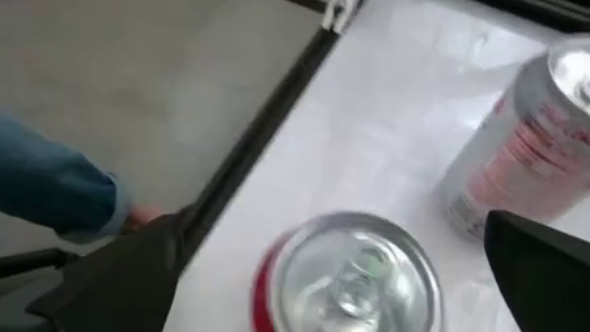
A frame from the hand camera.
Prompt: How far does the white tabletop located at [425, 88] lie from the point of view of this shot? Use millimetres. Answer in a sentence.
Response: Looking through the camera, the white tabletop located at [425, 88] is about 346 mm away.

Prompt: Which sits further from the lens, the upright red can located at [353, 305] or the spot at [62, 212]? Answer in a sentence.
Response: Comparing the spot at [62, 212] with the upright red can located at [353, 305], the object at greater depth is the spot at [62, 212].

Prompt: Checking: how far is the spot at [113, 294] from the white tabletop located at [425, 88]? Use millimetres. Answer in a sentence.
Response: The spot at [113, 294] and the white tabletop located at [425, 88] are 315 mm apart.

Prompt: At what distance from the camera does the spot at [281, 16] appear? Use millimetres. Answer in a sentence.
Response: The scene depth at the spot at [281, 16] is 1537 mm.

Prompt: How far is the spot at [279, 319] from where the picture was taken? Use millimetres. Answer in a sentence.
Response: The spot at [279, 319] sits 127 mm from the camera.

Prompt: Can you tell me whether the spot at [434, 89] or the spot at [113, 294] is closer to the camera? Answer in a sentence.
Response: Looking at the spot at [434, 89] and the spot at [113, 294], the camera sits closer to the spot at [113, 294].

